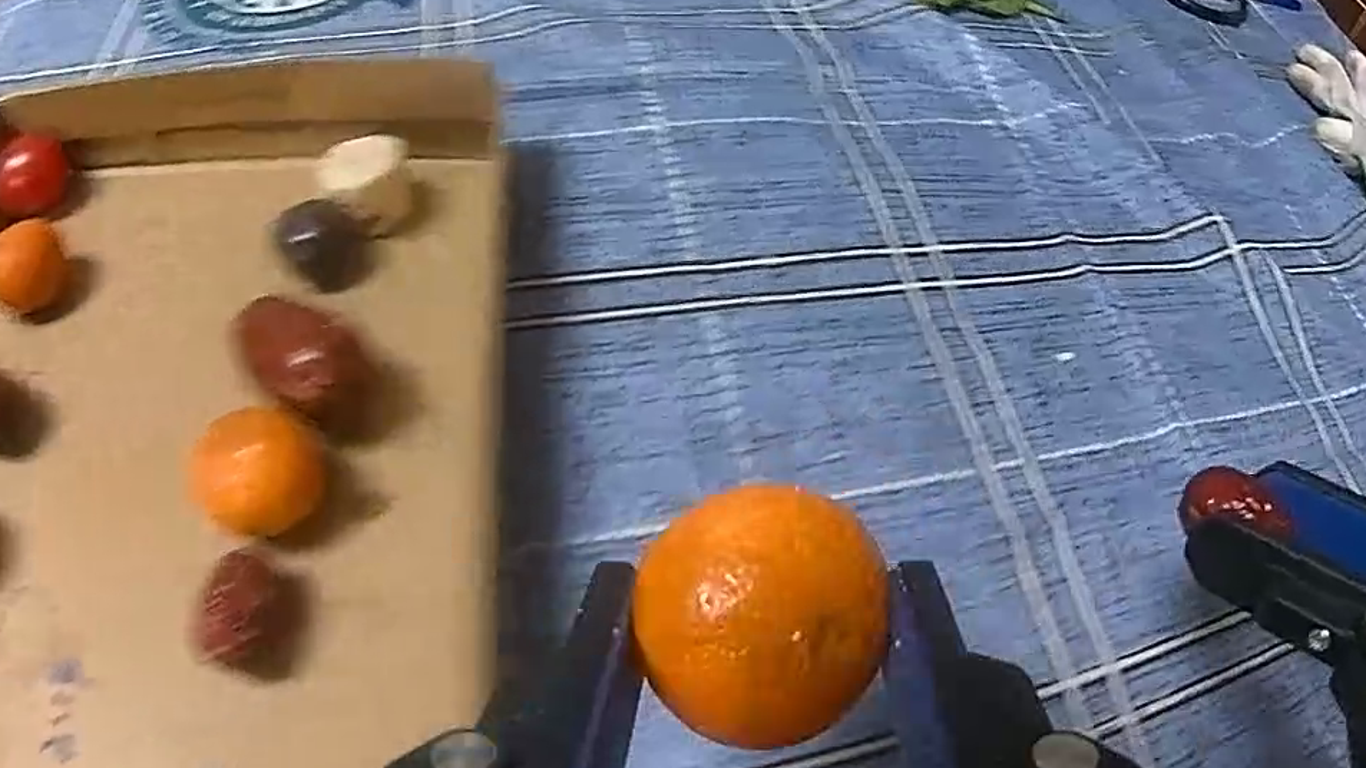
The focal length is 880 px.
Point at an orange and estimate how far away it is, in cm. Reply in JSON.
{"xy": [760, 596], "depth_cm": 9.9}
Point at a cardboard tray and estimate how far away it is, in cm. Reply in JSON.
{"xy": [68, 707], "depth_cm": 15.0}
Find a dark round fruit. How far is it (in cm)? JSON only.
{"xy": [314, 234], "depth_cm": 23.0}
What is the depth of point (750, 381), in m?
0.25
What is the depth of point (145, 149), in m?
0.25
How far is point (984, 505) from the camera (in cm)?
24.2
